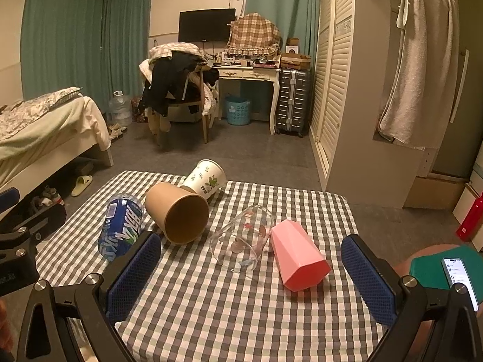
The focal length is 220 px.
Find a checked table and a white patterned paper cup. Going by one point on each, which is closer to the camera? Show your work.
Checked table: pixel (238, 332), depth ~ 20.6 cm
White patterned paper cup: pixel (206, 178), depth ~ 40.5 cm
Compare the depths: 20.6 < 40.5
Closer: checked table
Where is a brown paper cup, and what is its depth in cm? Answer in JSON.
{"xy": [178, 216], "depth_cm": 36.0}
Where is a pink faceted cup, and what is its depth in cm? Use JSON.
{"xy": [298, 260], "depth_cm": 24.5}
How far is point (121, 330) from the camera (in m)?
0.179
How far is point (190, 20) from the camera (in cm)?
213.7
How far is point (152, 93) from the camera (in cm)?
147.0
